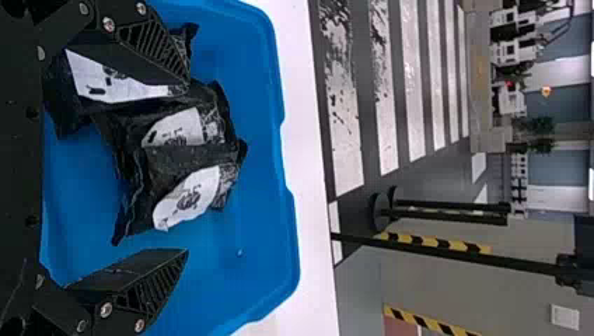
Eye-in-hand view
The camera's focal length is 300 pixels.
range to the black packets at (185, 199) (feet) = 0.8
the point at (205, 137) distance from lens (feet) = 1.0
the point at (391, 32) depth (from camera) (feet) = 9.0
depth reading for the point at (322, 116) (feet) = 6.1
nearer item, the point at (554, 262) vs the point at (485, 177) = point at (554, 262)
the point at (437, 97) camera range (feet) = 13.0
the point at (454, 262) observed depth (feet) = 7.0
